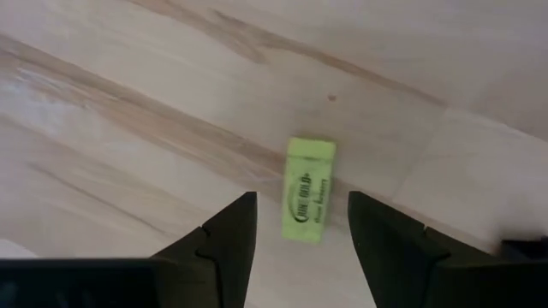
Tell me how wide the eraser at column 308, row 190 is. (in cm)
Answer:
The eraser at column 308, row 190: about 2 centimeters.
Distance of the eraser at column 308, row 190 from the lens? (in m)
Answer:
0.12 meters or so.
